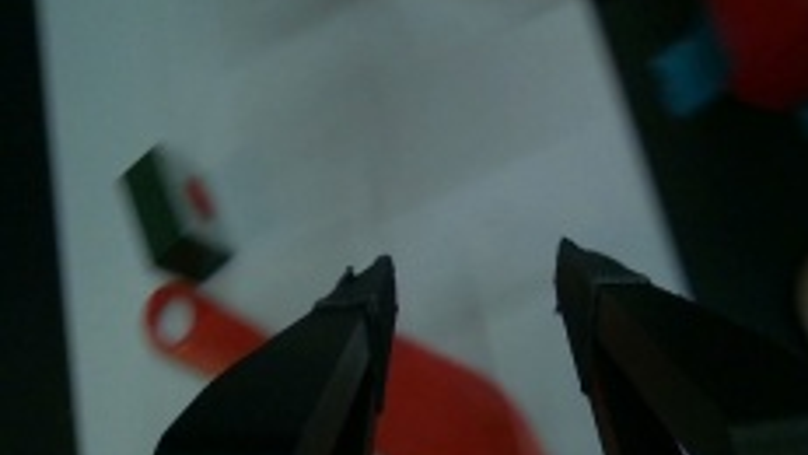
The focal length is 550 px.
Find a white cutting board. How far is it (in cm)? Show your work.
Location: (362, 33)
Edge pixels: (59, 242), (651, 189)
Size in pixels = sqrt((651 - 59)**2 + (242 - 189)**2) = 594 px
Actual size ~ 28.2 cm
Distance from the camera = focal length * actual size / size in pixels = 550 * 28.2 / 594 = 26.1 cm
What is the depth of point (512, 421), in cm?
22.1
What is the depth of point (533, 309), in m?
0.227
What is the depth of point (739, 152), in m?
0.227
